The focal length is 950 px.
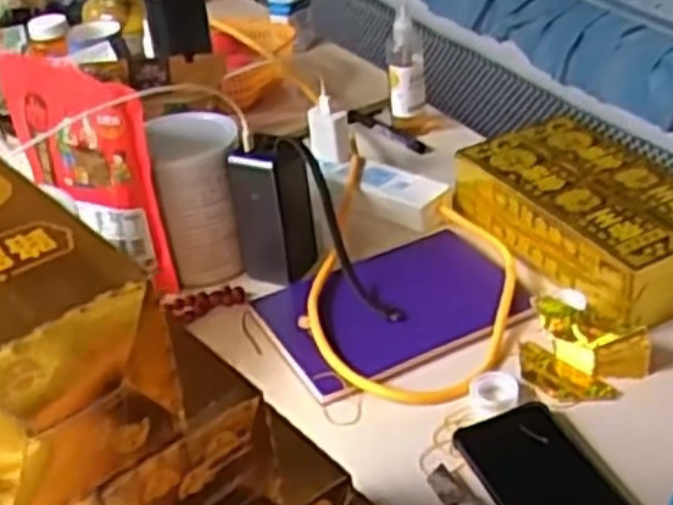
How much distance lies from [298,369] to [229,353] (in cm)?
7.8

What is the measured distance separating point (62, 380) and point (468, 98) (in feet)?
6.506

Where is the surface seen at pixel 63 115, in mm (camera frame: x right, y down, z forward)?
(-233, -117, 826)

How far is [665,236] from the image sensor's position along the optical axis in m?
0.770

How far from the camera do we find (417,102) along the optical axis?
110.8 cm

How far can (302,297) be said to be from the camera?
2.811 ft

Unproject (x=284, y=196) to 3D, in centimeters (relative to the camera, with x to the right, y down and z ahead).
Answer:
(-4.6, -4.9, 83.9)

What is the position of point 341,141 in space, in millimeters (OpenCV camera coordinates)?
(5, -117, 1010)

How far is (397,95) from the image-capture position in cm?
109.8

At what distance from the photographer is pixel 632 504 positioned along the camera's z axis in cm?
62.0

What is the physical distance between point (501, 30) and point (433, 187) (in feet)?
3.208

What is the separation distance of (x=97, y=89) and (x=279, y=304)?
241 mm

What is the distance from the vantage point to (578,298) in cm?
81.3

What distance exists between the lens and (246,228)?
0.853 metres

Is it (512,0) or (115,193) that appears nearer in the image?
(115,193)

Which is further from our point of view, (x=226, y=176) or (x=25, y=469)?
(x=226, y=176)

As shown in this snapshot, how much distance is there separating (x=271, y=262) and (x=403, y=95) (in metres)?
0.334

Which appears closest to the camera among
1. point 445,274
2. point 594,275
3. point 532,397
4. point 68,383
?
point 68,383

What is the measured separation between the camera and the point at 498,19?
1843 mm

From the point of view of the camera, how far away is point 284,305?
2.793 feet

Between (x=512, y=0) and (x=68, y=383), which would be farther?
(x=512, y=0)

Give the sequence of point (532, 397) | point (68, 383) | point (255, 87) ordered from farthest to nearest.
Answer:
point (255, 87)
point (532, 397)
point (68, 383)

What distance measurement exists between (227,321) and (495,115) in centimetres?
135.2
